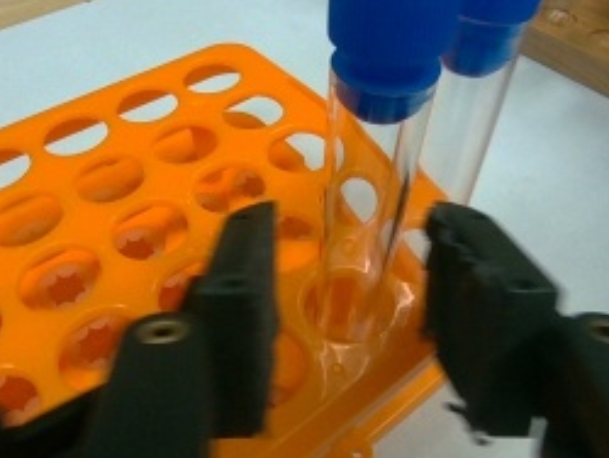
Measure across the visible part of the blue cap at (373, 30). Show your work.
Real size ≈ 1.4 cm
Endpoints: (330, 30), (451, 30)
Size in the image = 451 - 330 = 121 px
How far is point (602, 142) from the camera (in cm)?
21.9
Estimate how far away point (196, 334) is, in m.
0.069
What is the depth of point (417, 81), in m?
0.066
